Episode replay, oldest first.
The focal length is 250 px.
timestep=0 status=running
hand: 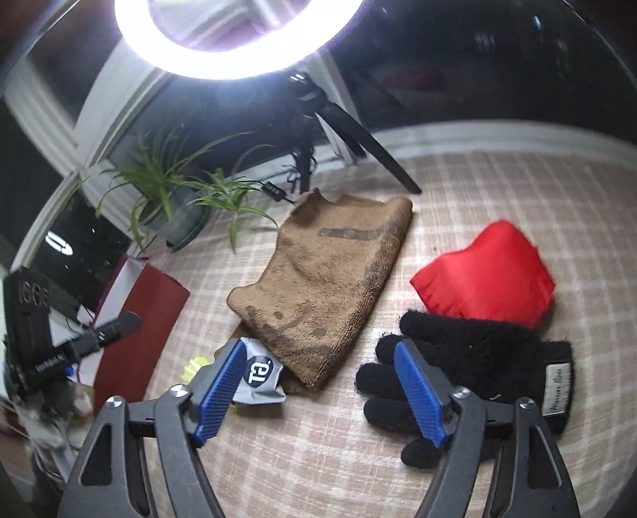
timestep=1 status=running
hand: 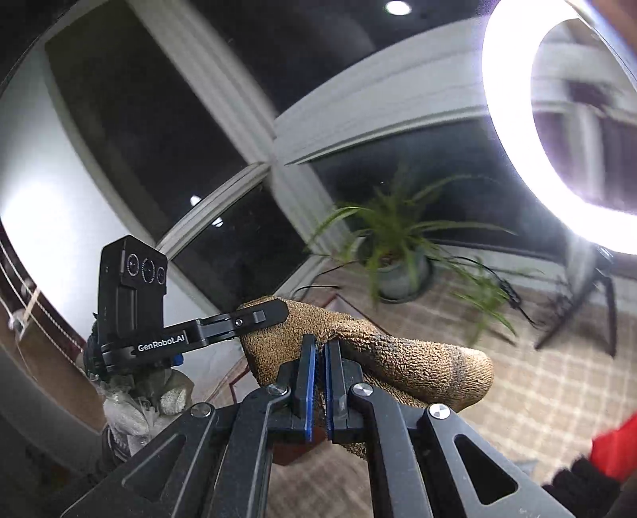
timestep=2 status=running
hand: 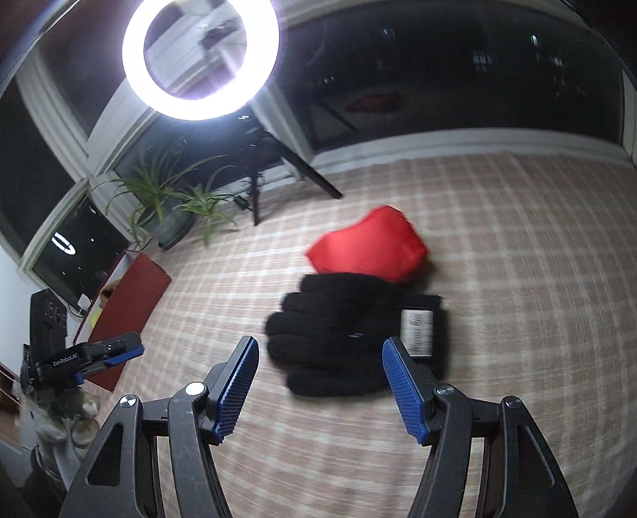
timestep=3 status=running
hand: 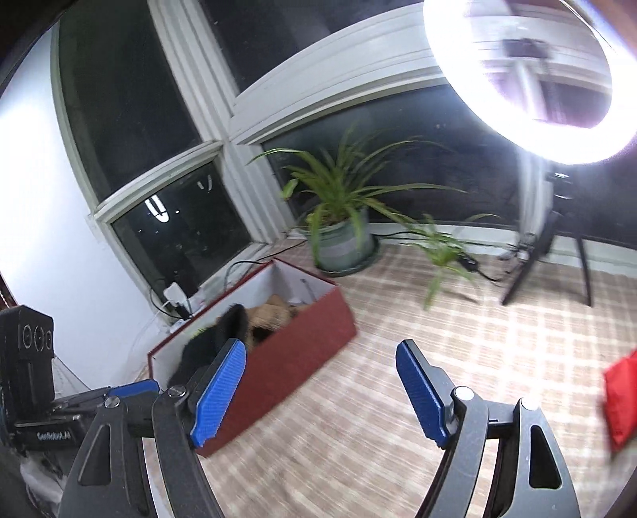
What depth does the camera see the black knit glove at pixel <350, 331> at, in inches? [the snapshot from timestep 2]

about 9 inches

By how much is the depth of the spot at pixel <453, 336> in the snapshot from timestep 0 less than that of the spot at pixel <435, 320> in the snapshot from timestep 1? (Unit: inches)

11 inches

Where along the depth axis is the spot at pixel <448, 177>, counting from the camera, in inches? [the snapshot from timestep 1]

about 15 inches

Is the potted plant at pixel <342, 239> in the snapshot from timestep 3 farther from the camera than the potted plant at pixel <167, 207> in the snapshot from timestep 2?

no

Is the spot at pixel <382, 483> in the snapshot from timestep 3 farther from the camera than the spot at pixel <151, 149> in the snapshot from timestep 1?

no

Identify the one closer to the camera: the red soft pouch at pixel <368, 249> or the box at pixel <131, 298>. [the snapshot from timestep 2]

the red soft pouch

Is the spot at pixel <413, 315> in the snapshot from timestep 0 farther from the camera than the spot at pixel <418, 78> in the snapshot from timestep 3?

no

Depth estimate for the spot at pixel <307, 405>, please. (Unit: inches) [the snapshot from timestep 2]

about 9 inches

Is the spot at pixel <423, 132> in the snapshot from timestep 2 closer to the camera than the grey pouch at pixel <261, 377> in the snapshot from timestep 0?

no

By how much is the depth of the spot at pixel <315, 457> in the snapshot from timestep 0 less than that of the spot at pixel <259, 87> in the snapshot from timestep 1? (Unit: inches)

11 inches

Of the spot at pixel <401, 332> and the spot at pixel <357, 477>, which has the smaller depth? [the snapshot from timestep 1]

the spot at pixel <357, 477>

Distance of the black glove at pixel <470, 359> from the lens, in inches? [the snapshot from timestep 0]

about 6 inches

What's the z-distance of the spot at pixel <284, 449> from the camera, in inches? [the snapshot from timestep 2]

about 8 inches

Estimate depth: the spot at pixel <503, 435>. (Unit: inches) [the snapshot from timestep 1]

about 8 inches

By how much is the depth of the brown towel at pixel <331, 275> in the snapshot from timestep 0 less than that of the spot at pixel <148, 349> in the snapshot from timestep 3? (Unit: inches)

9 inches

